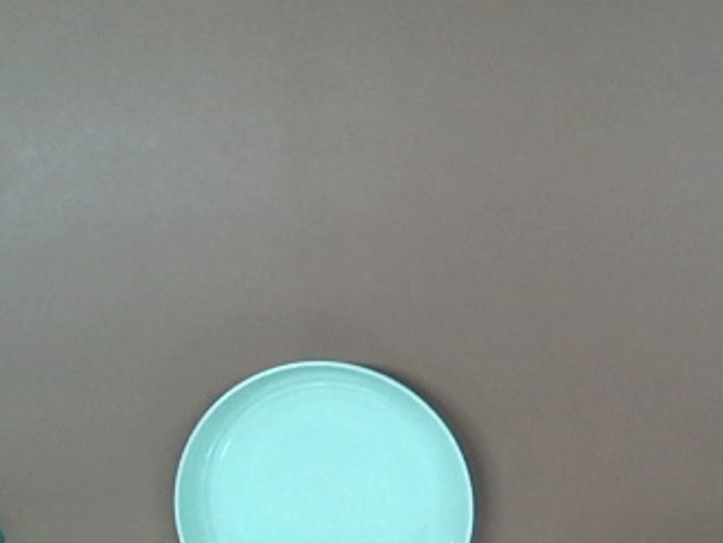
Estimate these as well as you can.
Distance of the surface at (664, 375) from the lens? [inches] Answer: about 21.4 inches
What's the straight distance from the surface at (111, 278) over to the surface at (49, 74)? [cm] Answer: about 13.6 centimetres
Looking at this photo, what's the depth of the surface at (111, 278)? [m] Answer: about 0.601 metres
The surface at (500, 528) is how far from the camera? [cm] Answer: about 56.4 centimetres
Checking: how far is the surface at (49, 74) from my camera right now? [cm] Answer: about 60.1 centimetres
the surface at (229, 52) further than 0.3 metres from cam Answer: yes
